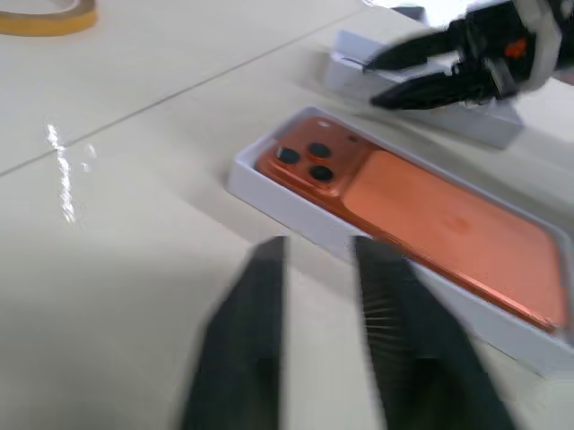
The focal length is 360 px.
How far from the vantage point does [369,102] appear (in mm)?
299

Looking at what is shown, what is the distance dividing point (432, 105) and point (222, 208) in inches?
7.20

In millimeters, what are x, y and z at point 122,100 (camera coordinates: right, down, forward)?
(-101, -71, 213)

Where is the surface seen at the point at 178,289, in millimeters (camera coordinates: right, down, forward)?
(-41, 28, 134)

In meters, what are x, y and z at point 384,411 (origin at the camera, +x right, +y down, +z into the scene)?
(0.020, 0.041, 0.074)

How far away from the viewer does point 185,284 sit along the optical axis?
0.450ft

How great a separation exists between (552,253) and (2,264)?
0.25 meters

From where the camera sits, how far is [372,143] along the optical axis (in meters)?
0.21

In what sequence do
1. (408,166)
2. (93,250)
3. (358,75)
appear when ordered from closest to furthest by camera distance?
(93,250) < (408,166) < (358,75)

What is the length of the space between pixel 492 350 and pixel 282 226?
110mm

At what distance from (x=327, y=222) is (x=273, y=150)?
0.05 metres

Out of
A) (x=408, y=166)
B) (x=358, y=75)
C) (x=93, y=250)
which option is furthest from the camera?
(x=358, y=75)

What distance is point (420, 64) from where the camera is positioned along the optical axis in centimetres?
27.2

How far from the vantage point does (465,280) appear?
0.15m

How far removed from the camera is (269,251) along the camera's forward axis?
0.09 metres

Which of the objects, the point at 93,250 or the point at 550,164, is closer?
the point at 93,250

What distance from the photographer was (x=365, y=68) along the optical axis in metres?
0.29

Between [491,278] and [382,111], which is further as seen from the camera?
[382,111]

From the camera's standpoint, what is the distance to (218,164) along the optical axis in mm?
194

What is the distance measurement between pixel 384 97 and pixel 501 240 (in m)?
0.14

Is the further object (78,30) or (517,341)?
(78,30)

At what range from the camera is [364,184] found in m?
0.18

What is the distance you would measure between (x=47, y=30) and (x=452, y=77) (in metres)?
0.29
